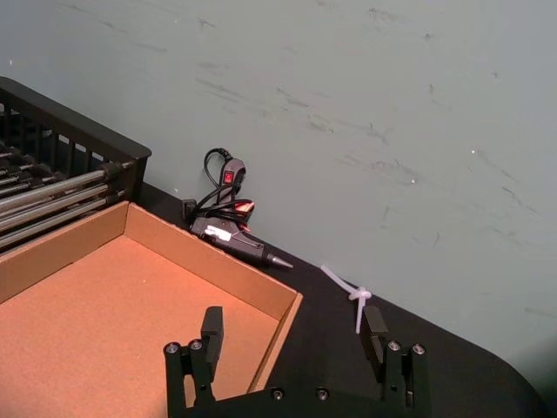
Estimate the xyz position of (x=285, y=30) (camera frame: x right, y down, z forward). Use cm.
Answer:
(0.4, -18.8, 34.7)

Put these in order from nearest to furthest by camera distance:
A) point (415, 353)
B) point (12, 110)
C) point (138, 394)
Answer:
point (415, 353)
point (138, 394)
point (12, 110)

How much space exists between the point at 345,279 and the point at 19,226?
1.107ft

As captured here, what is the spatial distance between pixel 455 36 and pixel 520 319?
1.009 ft

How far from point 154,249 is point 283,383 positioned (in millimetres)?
183

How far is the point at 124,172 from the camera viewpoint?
0.329 m

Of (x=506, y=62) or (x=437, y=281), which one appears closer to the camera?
(x=506, y=62)

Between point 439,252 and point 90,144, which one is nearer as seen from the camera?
point 90,144

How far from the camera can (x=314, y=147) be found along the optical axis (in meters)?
0.380

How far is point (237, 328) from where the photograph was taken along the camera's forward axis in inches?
12.14

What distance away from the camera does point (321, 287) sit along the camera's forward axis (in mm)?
404

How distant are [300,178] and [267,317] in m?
0.160

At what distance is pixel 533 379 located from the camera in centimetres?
39.2

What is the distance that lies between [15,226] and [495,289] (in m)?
0.460

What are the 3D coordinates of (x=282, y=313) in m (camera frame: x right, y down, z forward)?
(0.002, 0.095, 0.330)

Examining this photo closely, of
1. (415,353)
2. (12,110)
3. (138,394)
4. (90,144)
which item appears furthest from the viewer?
(12,110)

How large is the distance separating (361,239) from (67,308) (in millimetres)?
298

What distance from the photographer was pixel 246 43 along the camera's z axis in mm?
364

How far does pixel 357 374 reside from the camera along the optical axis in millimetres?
312

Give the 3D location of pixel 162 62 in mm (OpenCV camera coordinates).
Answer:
(-140, -179, 402)

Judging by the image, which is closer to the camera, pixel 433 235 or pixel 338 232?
pixel 433 235

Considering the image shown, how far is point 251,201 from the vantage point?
0.408 meters

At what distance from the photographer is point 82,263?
0.308 m
